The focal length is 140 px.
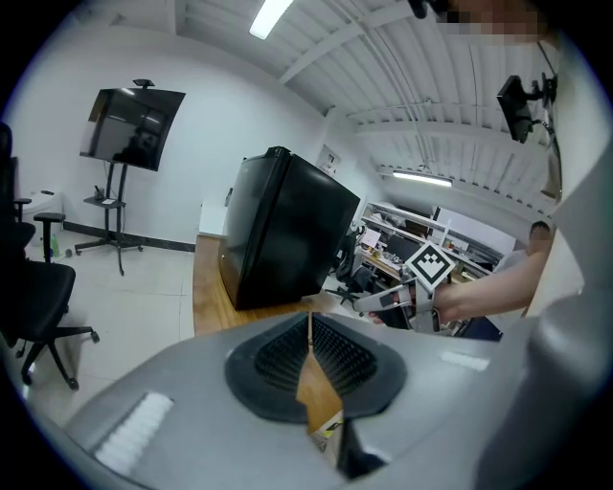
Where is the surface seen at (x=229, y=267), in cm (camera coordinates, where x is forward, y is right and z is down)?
(45.0, -26.9, 8.2)

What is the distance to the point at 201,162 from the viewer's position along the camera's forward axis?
52.77 inches

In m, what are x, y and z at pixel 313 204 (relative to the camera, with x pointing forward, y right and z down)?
(0.416, 0.014, -0.115)

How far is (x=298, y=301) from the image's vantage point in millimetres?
587

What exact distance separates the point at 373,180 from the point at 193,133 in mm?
3707

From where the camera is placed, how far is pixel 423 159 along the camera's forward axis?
1967mm

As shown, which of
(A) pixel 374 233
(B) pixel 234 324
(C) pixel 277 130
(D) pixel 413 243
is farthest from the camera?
(A) pixel 374 233

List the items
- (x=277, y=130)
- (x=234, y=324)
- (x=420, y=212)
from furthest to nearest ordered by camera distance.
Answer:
(x=420, y=212) > (x=277, y=130) > (x=234, y=324)

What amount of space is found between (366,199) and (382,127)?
1.79m

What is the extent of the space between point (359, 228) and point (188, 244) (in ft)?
7.58

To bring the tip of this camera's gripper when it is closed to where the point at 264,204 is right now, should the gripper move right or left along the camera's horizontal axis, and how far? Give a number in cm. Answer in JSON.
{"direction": "left", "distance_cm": 11.5}

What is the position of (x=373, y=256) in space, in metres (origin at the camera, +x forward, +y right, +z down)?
(2.474, 1.158, 0.228)

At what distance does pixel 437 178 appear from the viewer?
1.90m

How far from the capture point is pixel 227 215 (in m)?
0.56

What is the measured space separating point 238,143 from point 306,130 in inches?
41.54

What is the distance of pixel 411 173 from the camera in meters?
2.26

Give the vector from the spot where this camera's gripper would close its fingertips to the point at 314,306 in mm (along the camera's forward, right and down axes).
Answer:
(484, 17, 221)

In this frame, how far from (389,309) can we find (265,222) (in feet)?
1.10

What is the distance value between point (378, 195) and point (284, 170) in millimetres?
4179

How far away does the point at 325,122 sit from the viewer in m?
1.99

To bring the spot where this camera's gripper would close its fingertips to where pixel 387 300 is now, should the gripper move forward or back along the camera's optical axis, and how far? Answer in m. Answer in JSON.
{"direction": "forward", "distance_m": 0.118}

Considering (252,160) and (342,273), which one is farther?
(342,273)

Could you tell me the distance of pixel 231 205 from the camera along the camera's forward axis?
541mm

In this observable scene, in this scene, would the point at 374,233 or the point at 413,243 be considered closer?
the point at 413,243

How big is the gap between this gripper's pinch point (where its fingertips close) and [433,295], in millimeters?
201

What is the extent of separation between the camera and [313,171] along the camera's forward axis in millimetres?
368
